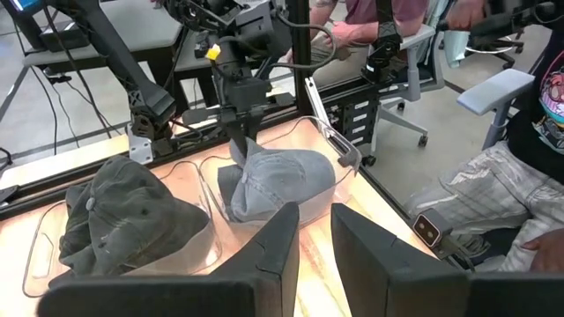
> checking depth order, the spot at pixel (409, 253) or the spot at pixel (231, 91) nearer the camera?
The spot at pixel (409, 253)
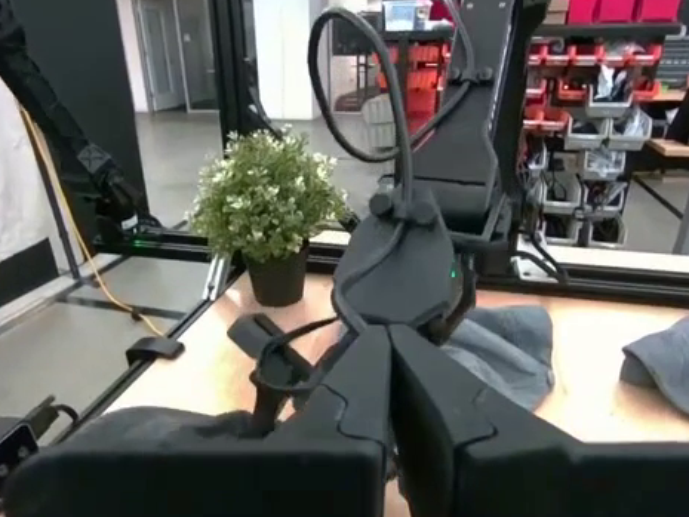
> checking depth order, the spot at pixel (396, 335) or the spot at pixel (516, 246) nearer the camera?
The spot at pixel (396, 335)
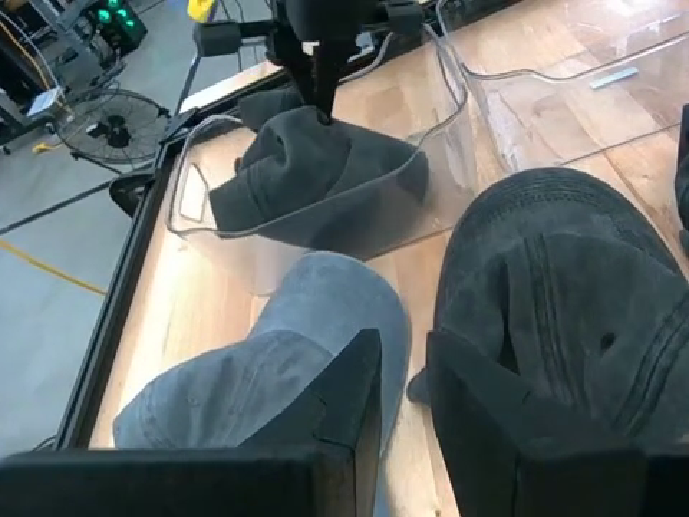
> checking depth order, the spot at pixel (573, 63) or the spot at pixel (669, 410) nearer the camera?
The spot at pixel (669, 410)
